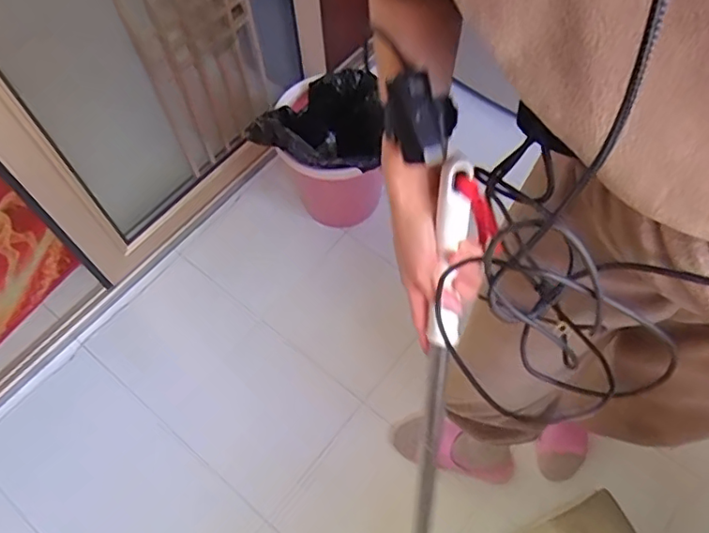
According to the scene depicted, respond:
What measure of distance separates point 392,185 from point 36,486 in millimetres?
1100

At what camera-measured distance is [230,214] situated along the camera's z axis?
1429mm

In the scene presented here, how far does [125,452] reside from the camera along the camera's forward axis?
1.27 metres

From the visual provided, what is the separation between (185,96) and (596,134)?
103.0 centimetres

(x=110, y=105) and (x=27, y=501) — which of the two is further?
(x=110, y=105)

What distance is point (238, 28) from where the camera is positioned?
1183 mm

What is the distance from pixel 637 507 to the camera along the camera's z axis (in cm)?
109.1

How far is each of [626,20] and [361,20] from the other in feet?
4.63

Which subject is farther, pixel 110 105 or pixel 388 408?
pixel 110 105

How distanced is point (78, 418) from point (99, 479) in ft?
0.45

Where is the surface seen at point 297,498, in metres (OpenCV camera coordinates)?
(-0.109, 0.446, 1.121)

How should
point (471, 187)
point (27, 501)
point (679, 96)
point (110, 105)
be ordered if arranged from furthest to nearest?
point (110, 105), point (27, 501), point (471, 187), point (679, 96)

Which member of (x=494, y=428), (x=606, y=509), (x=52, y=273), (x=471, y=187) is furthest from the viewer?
(x=52, y=273)

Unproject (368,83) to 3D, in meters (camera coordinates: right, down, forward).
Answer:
(0.029, -0.393, 1.251)

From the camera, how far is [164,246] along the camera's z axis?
4.460ft

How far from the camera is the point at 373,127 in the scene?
1.33 m

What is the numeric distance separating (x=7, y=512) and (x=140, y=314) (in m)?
0.46

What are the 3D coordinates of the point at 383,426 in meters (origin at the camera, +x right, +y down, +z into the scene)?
(0.058, 0.322, 1.175)

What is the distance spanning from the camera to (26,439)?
1.20 m

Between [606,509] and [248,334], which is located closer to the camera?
[606,509]

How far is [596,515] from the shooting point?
1.01 metres

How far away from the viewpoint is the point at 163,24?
1.04 meters

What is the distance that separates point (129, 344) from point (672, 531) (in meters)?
1.16
